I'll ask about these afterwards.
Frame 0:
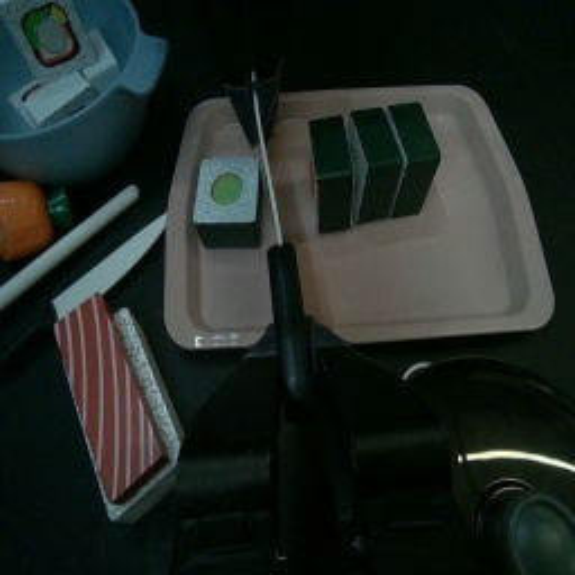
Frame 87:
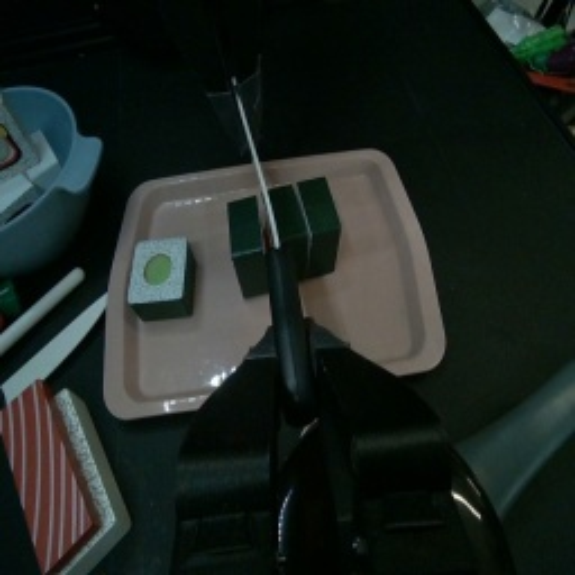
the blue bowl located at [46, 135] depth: 30 cm.
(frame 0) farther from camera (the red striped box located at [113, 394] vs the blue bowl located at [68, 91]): The blue bowl.
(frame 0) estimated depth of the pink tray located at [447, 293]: 21 cm.
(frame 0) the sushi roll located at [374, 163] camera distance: 20 cm.
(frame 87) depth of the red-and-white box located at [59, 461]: 19 cm.
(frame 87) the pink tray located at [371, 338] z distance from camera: 24 cm.
